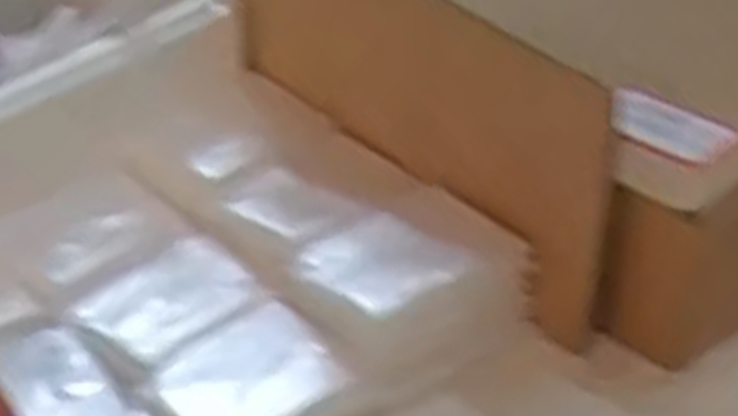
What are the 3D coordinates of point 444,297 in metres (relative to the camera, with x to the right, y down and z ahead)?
(0.030, 0.037, 0.571)

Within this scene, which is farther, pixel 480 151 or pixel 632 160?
pixel 480 151

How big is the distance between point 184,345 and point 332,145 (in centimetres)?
14.1

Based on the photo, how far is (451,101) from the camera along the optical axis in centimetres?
60.0

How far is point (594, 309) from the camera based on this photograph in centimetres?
58.0

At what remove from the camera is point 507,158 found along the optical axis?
57.7 cm

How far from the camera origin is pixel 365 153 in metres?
0.653

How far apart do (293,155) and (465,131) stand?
0.095 metres

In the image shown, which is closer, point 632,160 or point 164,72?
point 632,160

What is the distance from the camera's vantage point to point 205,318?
0.580 meters

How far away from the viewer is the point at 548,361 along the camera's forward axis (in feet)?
1.906

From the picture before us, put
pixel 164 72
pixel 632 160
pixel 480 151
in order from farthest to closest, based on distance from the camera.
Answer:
pixel 164 72 > pixel 480 151 > pixel 632 160

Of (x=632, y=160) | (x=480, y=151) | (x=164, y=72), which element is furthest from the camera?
(x=164, y=72)

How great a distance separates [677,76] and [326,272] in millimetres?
196

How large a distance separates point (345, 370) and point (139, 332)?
0.299 ft

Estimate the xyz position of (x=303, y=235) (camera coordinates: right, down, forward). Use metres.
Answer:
(-0.029, 0.012, 0.598)

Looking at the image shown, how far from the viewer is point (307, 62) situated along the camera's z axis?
2.205 ft

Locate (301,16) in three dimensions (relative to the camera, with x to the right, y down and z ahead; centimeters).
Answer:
(-3.3, -9.3, 66.2)

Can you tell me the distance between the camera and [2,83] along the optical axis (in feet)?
2.054

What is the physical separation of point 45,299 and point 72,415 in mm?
76

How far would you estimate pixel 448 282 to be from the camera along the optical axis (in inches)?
22.45

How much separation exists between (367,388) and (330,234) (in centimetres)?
8.0
